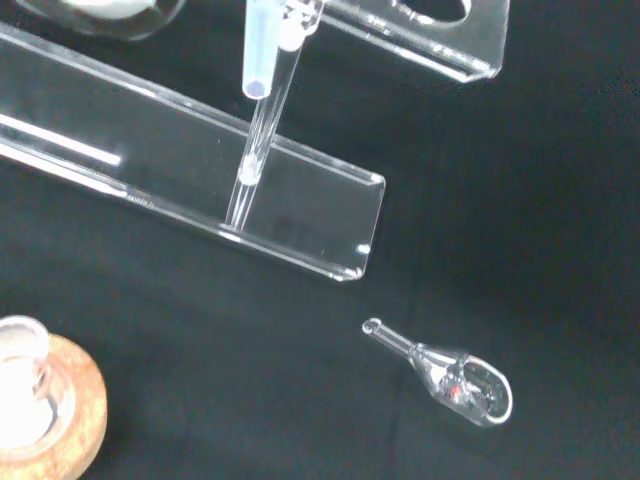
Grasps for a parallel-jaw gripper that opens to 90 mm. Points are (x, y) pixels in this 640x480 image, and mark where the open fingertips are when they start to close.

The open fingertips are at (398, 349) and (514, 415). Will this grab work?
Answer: Yes

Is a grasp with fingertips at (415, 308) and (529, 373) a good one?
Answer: No

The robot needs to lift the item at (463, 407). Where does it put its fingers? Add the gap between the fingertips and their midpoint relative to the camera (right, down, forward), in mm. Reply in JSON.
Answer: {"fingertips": [[398, 346], [515, 418]], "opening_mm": 88, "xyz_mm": [87, 92, 400]}

